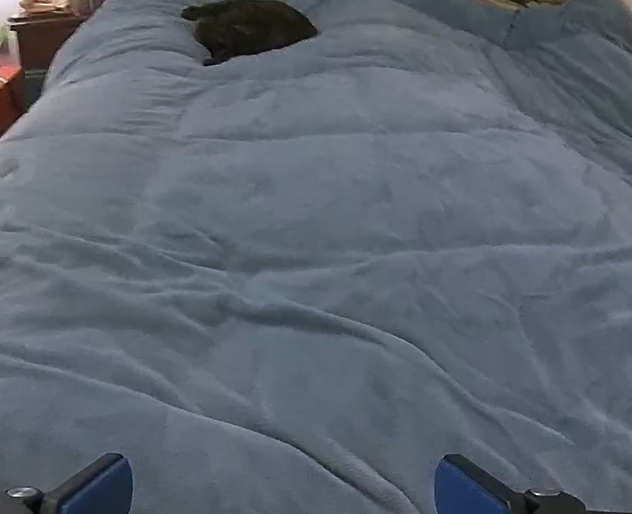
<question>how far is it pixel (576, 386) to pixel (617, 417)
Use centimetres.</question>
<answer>4.6 centimetres</answer>
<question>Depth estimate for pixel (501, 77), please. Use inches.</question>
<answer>Approximately 48.2 inches.</answer>
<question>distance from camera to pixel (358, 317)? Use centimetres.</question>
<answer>Looks like 48.9 centimetres.</answer>
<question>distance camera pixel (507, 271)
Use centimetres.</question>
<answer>Pixel (507, 271) sits about 52.3 centimetres away.</answer>
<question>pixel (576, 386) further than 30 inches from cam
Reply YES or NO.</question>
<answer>NO</answer>
